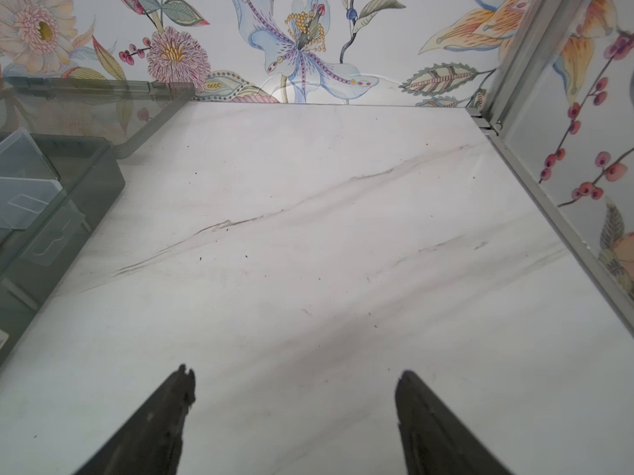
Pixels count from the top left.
camera range to the surface at column 390, row 227: 261mm.
estimated depth of the surface at column 412, row 63: 411mm.
camera depth of the surface at column 363, row 181: 298mm.
camera-to-surface at column 465, row 219 distance: 272mm.
